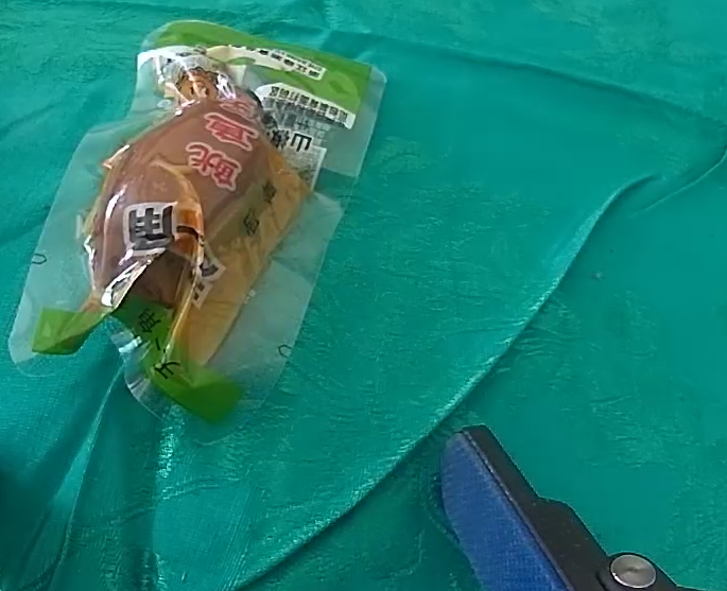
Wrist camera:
How far does the green-edged drumstick pack at pixel (207, 205) lie from the point of view of this shot?
1) 120 millimeters 2) 253 millimeters
Answer: 1) 120 millimeters
Work out how far the spot at pixel (187, 567) is from the camera's viewpoint.
1) 169 millimeters 2) 64 millimeters 3) 39 millimeters 4) 104 millimeters
Answer: 4) 104 millimeters
From the green-edged drumstick pack at pixel (207, 205), how far is the spot at pixel (345, 239)?
1) 41 millimeters 2) 76 millimeters
Answer: 1) 41 millimeters
What's the as-the-crow-flies distance from the spot at pixel (484, 263) to the spot at pixel (408, 229)?
1) 5 millimeters 2) 20 millimeters 3) 43 millimeters 4) 10 millimeters
Answer: 2) 20 millimeters
If you stretched a string from the spot at pixel (187, 567) straight to the spot at pixel (155, 274), how long would it be?
1) 120 millimeters 2) 53 millimeters 3) 80 millimeters
Answer: 2) 53 millimeters
How far back from the lens is the spot at pixel (209, 383)?
1) 117 millimeters 2) 258 millimeters 3) 174 millimeters 4) 79 millimeters
Answer: 1) 117 millimeters
distance camera the spot at pixel (484, 263)
1) 156 millimeters 2) 234 millimeters
Answer: 1) 156 millimeters
